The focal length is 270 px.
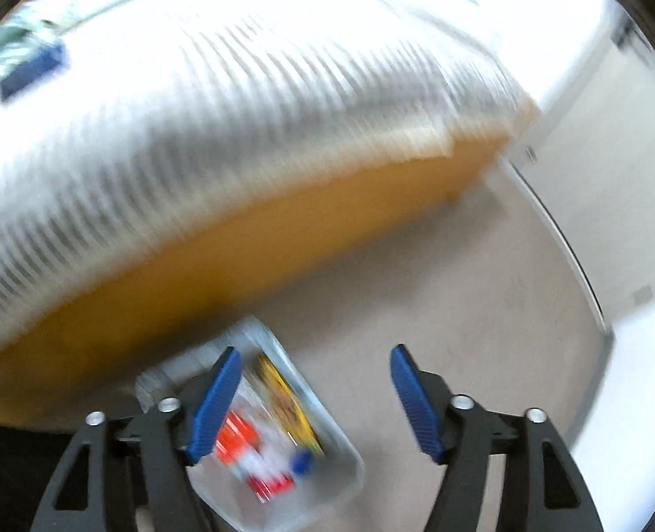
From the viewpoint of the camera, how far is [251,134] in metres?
0.151

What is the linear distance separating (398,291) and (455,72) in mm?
452

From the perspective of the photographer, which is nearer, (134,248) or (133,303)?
(134,248)

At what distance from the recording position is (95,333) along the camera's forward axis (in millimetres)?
217

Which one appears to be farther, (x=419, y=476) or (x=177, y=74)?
(x=419, y=476)

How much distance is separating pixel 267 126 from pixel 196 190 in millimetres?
61

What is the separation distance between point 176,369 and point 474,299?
0.672 m

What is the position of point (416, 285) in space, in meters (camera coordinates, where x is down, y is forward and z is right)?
(0.044, 0.602, 0.204)

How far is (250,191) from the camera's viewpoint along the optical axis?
189mm

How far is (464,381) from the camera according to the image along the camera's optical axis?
1.757 ft

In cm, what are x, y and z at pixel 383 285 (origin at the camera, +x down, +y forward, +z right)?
(4.2, 58.1, 12.1)

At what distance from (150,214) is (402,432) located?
547 mm

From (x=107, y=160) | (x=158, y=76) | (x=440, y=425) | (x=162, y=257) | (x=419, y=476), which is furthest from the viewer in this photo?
(x=419, y=476)

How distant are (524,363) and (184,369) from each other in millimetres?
830

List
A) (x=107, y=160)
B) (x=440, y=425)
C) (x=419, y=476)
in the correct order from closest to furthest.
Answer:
(x=440, y=425) < (x=107, y=160) < (x=419, y=476)

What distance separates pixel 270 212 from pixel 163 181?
0.360ft

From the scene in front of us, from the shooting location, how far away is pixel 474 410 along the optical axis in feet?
0.223

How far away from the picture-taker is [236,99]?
14.0cm

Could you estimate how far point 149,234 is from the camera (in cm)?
16.1

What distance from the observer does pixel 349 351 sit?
50.8 centimetres

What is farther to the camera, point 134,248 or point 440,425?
point 134,248

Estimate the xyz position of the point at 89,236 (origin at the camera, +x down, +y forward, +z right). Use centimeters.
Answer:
(-2.1, 12.3, -15.0)

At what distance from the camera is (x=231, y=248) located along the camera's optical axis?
0.255 metres
